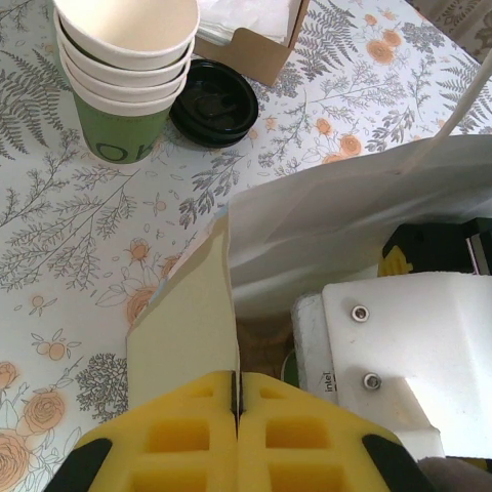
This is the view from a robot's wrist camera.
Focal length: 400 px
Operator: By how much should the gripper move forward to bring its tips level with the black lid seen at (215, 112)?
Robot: Roughly 35.0 cm.
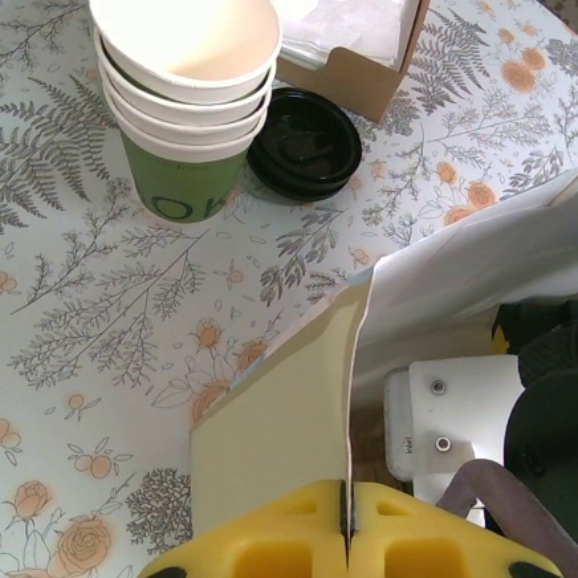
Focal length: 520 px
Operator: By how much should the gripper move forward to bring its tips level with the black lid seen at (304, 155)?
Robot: Roughly 34.7 cm.
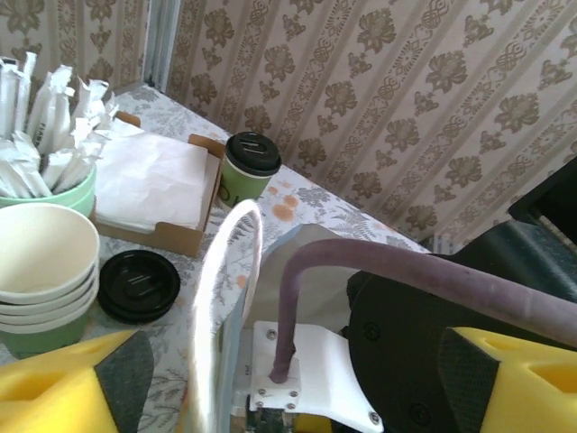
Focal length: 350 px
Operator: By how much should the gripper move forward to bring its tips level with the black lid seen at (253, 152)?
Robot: Roughly 43.6 cm.
